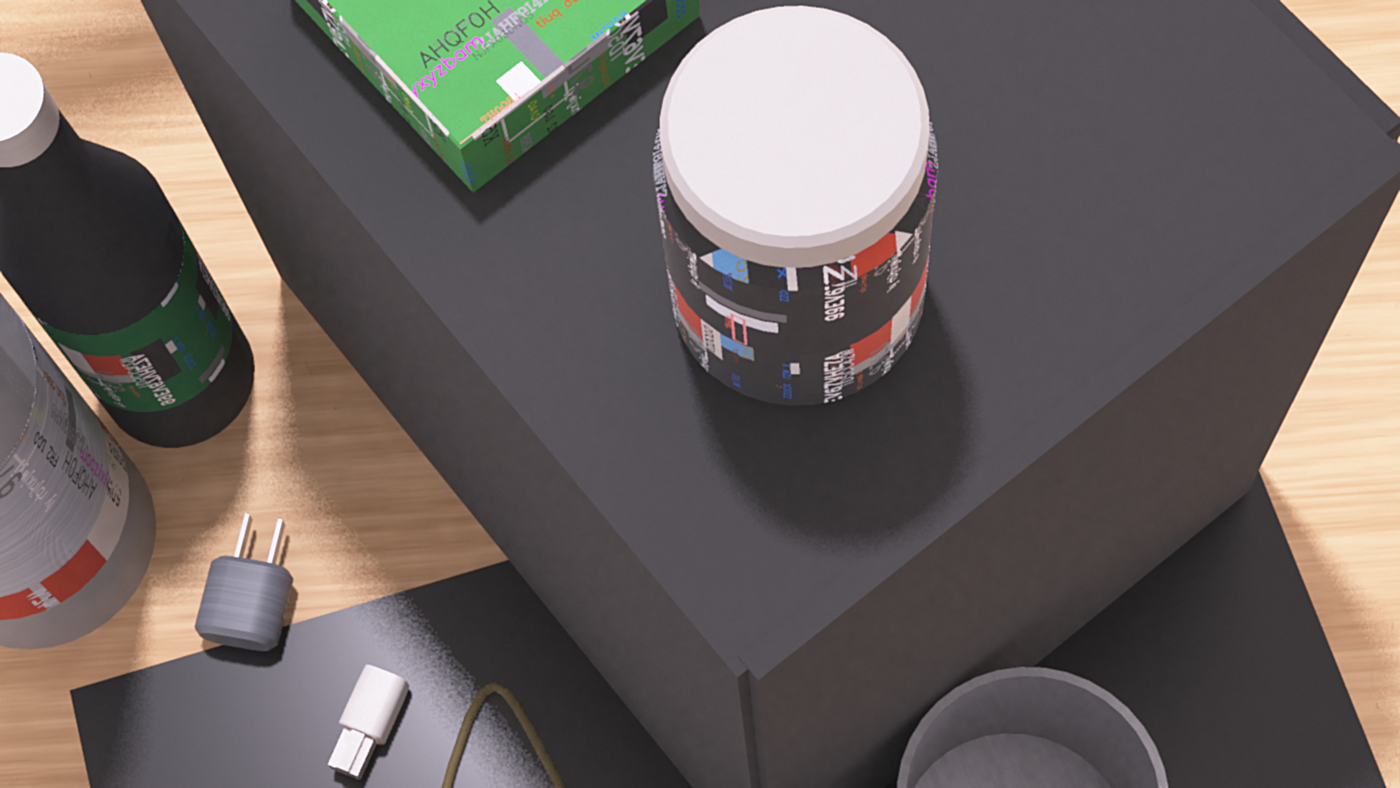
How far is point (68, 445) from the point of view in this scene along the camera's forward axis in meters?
0.84

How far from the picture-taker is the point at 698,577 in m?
0.64

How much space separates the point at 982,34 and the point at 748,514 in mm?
153

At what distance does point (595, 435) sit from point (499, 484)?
15.3 centimetres

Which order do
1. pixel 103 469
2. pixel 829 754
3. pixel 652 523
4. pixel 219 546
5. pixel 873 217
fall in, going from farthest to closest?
pixel 219 546 > pixel 103 469 > pixel 829 754 > pixel 652 523 > pixel 873 217

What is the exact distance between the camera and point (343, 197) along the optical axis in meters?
0.68

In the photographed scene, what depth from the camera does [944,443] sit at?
648 mm

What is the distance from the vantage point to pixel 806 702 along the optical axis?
0.69 m

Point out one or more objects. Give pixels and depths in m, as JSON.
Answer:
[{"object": "plug", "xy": [367, 719], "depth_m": 0.900}, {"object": "jar", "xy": [796, 203], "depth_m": 0.562}]

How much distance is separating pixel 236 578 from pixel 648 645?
0.23 meters

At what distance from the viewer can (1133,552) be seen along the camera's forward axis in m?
0.86

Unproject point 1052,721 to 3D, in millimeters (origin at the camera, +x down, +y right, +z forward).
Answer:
(114, 123, 872)

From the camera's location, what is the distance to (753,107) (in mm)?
571

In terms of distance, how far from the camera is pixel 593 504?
0.65 m

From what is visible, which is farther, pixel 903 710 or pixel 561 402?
pixel 903 710

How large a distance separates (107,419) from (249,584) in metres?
0.10

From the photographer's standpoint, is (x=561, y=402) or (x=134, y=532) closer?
(x=561, y=402)

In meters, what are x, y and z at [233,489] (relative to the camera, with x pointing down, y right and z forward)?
(0.036, -0.177, 0.950)
